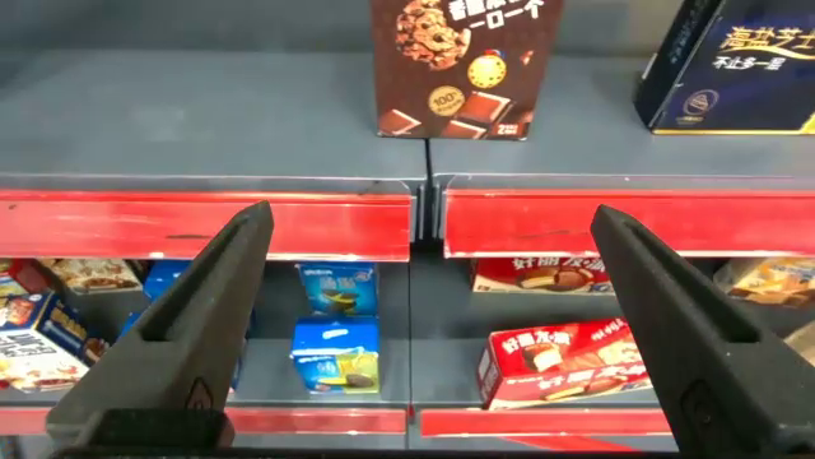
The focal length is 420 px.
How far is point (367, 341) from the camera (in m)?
0.47
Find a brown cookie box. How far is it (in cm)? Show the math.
Location: (434, 33)
Opposite edges: (376, 70), (544, 70)
Span in the image = 544 - 376 = 168 px
True span ≈ 8.9 cm
Distance from the camera = focal length × true span / span in the image = 420 × 8.9 / 168 = 22.2 cm
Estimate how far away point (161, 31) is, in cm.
33.3
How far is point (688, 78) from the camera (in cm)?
22.7
